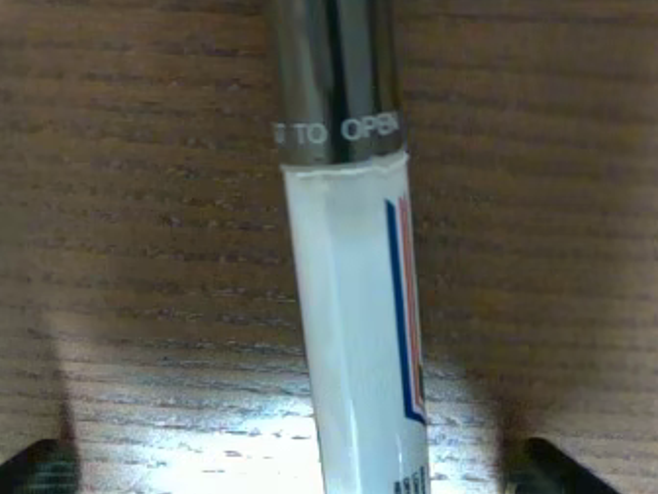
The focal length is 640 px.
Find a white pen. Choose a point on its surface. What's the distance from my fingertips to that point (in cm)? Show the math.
Where the fingertips would meet: at (276, 476), depth ~ 9.5 cm
White pen: at (341, 124), depth ~ 7.0 cm
Ahead = object depth - fingertip depth = 7.0 - 9.5 = -2.5 cm
Right of the fingertips ~ 0.8 cm
Down from the fingertips ~ -4.8 cm
Distance = sqrt(ahead**2 + right**2 + down**2) = sqrt((-2.5)**2 + 0.8**2 + (-4.8)**2) = 5.5 cm
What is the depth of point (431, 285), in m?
0.09
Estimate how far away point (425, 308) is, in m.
0.09
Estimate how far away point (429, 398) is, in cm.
9.6
